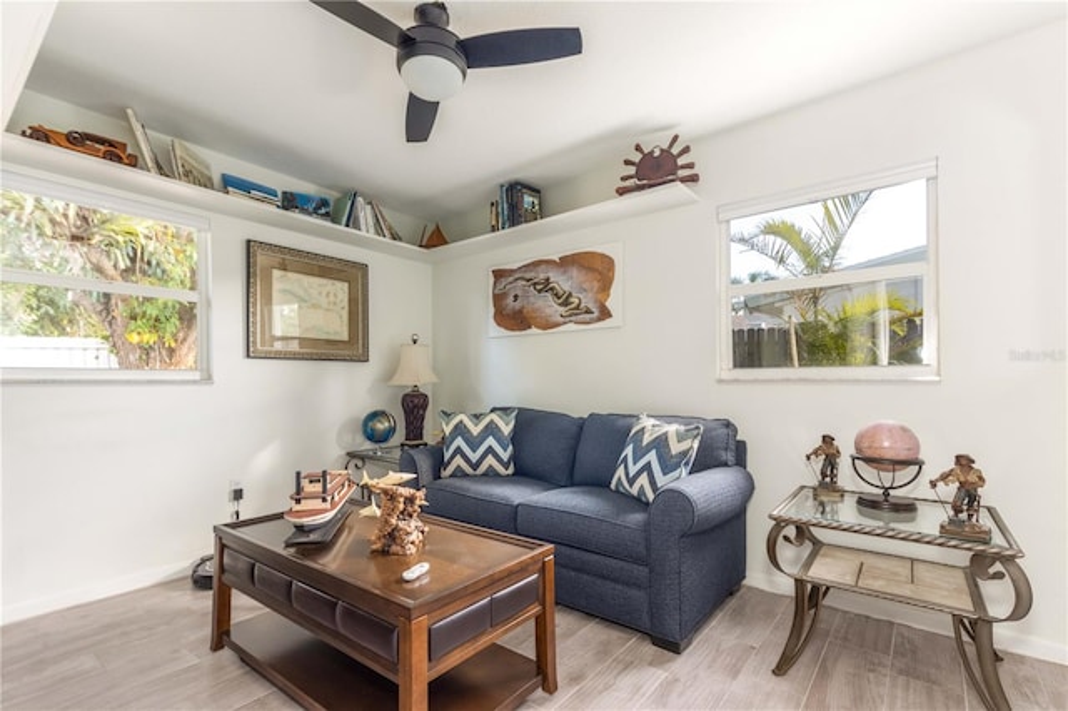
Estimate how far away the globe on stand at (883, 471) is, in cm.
194.8
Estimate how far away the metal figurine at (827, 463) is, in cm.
222.7
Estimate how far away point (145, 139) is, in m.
2.541
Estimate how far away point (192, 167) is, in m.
2.777
